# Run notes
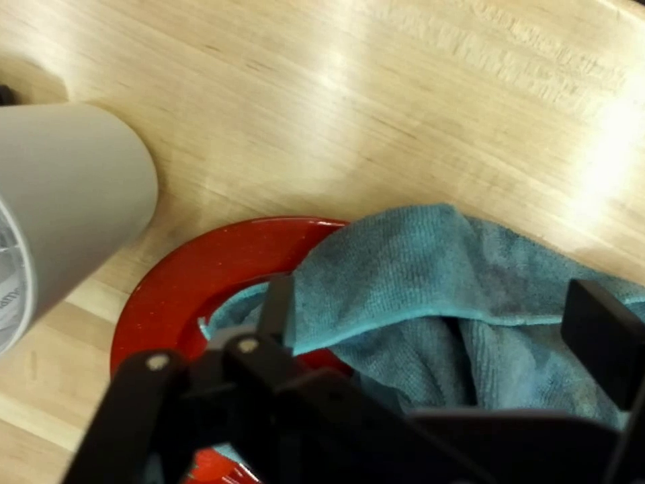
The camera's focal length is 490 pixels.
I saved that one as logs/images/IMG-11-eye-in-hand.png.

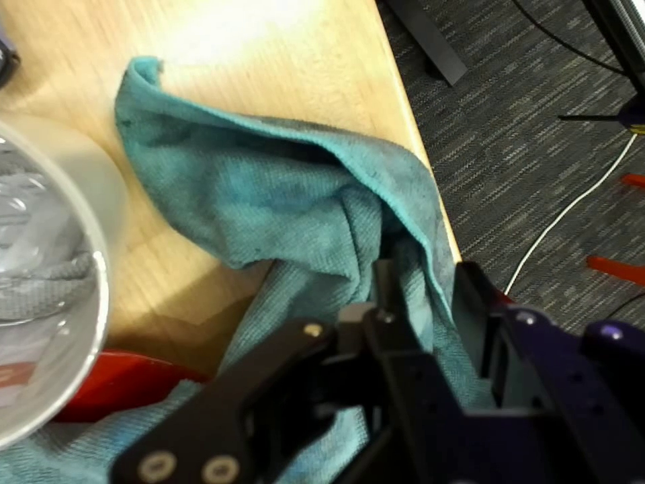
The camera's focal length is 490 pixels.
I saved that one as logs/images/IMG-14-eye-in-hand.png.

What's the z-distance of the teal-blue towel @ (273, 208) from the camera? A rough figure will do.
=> 0.23 m
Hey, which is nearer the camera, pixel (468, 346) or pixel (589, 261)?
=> pixel (468, 346)
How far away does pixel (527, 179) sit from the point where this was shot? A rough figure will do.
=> 1.45 m
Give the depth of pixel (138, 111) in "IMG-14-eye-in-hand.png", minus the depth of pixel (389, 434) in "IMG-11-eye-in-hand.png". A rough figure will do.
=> 0.15 m
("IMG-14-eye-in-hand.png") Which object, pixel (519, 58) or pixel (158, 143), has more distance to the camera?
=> pixel (519, 58)
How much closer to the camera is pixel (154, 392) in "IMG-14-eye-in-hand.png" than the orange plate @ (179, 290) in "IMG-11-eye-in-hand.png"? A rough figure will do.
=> 0.04 m
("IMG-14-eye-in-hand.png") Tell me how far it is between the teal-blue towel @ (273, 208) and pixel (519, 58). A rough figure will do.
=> 1.34 m
